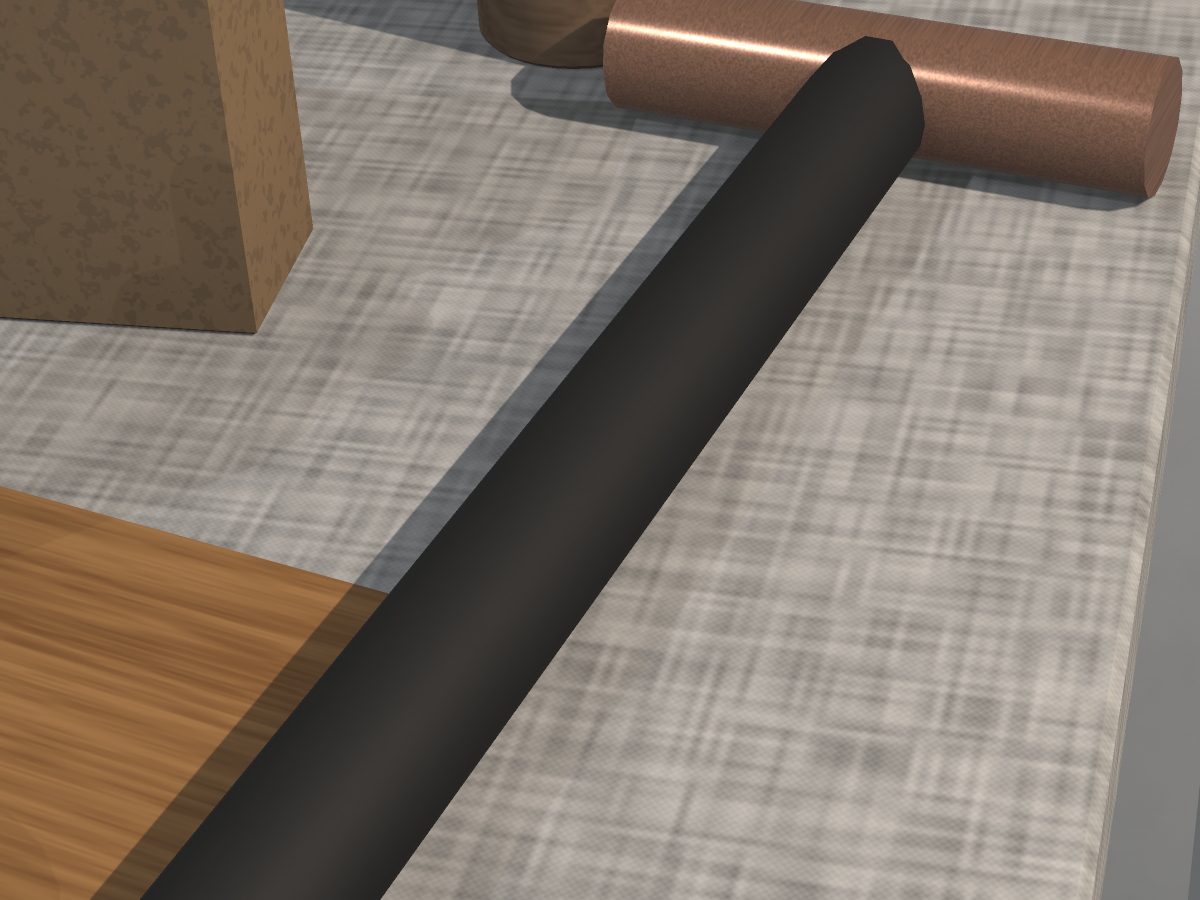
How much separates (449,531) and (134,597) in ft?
0.198

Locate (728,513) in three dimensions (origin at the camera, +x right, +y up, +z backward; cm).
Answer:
(2.1, -1.0, -43.2)

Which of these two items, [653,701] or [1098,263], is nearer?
[653,701]

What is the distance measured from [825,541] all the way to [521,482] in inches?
2.17

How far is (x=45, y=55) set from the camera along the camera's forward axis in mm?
457

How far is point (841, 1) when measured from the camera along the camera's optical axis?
0.583 meters

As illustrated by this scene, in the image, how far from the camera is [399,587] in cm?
38.3

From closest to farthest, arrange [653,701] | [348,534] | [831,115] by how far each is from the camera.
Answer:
[653,701] → [348,534] → [831,115]

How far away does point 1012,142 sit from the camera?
502 mm

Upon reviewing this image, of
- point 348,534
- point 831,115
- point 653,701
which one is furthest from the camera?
point 831,115

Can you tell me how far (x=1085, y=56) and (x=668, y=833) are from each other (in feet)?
0.647

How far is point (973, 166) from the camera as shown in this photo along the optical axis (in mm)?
514

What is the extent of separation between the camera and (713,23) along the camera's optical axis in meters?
0.523

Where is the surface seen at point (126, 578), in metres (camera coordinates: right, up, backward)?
(-0.076, -0.021, -0.426)

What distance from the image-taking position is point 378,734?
0.356 m

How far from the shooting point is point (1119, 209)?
50.4 cm

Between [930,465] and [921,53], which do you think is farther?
[921,53]

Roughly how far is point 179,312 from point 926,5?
0.622 ft

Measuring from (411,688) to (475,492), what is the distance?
0.153 feet

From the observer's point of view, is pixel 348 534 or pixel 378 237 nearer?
pixel 348 534

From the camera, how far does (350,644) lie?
14.75 inches

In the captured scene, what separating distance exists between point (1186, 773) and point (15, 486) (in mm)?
835

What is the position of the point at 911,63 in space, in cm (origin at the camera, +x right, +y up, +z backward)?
(5.9, 7.3, -50.7)
